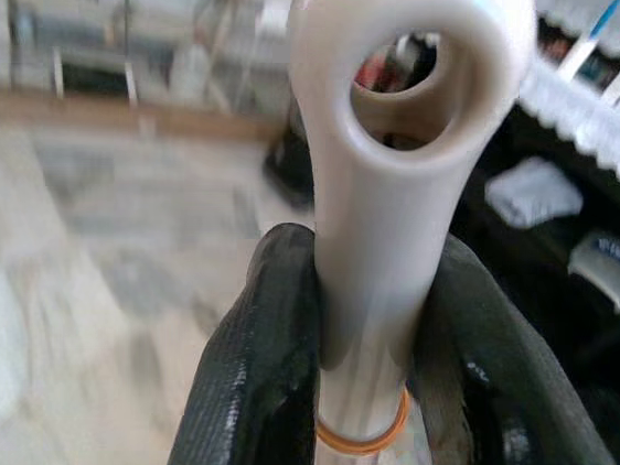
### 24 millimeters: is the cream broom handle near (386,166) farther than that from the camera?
Yes.

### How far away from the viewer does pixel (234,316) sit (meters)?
0.070

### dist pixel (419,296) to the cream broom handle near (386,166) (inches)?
1.1

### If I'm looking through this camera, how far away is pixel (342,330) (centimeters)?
8.0

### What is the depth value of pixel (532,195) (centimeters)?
108.6

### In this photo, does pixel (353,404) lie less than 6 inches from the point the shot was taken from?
Yes.

